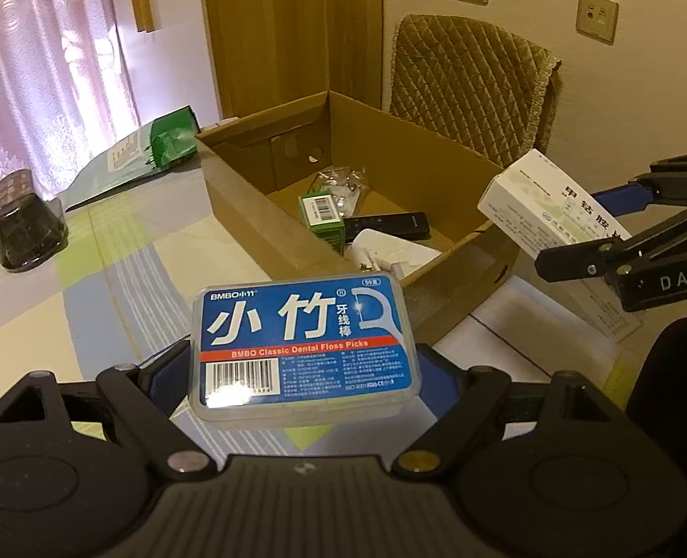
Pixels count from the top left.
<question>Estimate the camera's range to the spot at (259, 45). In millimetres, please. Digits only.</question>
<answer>706</answer>
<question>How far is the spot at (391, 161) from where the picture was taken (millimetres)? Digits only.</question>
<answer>498</answer>
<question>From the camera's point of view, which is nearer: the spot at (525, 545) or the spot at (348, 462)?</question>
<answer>spot at (525, 545)</answer>
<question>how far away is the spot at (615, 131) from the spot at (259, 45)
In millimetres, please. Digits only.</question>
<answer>759</answer>
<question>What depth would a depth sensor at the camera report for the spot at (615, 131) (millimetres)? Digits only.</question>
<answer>614</answer>
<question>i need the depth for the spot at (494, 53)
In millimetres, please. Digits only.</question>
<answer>677</answer>
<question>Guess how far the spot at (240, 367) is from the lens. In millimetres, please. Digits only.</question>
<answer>129</answer>
